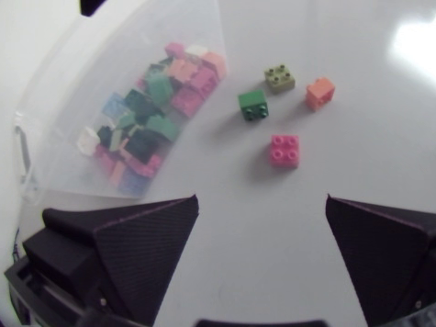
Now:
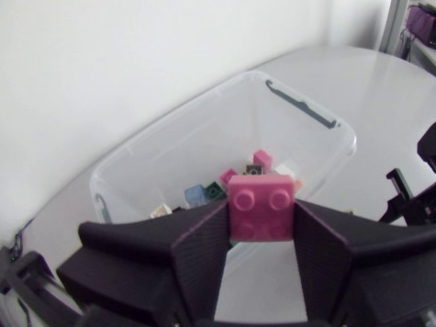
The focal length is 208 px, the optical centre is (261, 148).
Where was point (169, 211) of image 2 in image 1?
[93, 135]
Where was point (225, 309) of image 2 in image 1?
hidden
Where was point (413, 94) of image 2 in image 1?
out of view
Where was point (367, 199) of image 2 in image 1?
[305, 56]
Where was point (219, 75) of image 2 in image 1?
[138, 10]
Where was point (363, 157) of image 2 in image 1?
[292, 22]
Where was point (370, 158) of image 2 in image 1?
[301, 21]
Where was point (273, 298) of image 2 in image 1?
[212, 194]
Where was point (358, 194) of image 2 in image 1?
[292, 53]
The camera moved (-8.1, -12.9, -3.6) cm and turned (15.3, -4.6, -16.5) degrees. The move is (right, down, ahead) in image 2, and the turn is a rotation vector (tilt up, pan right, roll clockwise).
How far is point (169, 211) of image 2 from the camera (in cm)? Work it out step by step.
Match in image 1: (93, 135)
Lens distortion: too large to triangulate
Depth by eye ≈ 29.8 cm
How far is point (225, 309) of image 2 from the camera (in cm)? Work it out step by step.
Match in image 1: hidden, so can't triangulate
Depth by eye ≈ 24.7 cm
